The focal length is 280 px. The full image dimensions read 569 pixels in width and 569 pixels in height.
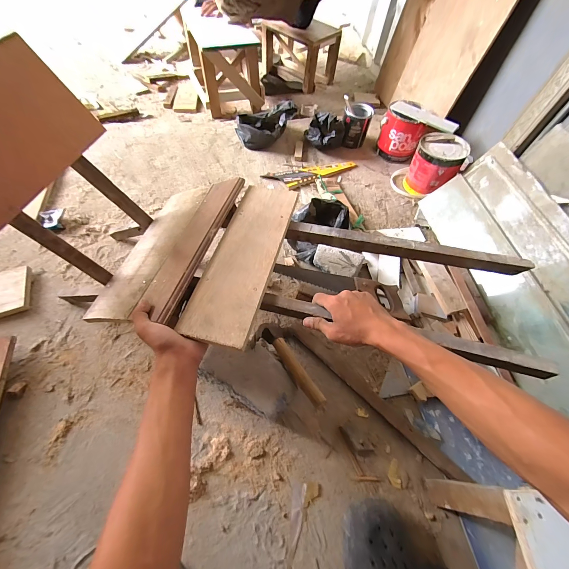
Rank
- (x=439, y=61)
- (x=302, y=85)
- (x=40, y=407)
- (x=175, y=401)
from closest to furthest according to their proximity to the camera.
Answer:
1. (x=175, y=401)
2. (x=40, y=407)
3. (x=439, y=61)
4. (x=302, y=85)

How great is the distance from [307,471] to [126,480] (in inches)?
14.55

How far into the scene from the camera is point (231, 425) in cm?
58.3

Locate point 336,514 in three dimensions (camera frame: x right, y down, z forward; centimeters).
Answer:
(9.8, 43.2, 52.0)

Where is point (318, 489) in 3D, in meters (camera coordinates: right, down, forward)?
(0.065, 0.397, 0.536)

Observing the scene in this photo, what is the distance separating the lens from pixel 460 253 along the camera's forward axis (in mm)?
506

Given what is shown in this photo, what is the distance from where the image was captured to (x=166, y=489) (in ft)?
0.969

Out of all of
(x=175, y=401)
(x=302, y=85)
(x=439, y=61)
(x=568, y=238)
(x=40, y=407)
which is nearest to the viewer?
(x=175, y=401)

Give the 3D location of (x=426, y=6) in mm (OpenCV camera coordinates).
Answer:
(547, -1069, 1062)

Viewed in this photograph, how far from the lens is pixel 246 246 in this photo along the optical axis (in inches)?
19.87

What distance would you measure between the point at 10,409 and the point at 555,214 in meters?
1.280

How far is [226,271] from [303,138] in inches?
33.00

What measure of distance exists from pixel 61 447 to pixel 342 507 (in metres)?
0.558

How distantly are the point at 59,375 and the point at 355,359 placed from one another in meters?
0.670

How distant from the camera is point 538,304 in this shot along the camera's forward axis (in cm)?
64.3

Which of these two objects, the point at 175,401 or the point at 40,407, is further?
the point at 40,407

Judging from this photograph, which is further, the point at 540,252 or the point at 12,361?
the point at 540,252

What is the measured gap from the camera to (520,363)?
1.290 feet

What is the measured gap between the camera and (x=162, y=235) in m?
0.578

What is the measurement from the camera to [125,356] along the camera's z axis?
25.15 inches

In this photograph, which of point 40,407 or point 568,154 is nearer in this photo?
point 40,407

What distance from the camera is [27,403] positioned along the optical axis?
0.578 m

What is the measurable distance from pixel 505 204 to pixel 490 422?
2.291 ft
